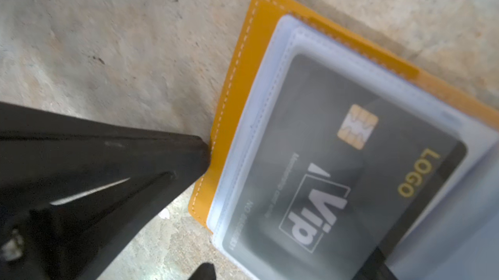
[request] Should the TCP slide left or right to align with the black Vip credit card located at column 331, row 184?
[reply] Right
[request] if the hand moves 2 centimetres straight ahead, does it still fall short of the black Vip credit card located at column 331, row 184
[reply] No
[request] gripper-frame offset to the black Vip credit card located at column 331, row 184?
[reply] 1.4 centimetres to the right, 3.2 centimetres up, 0.8 centimetres forward
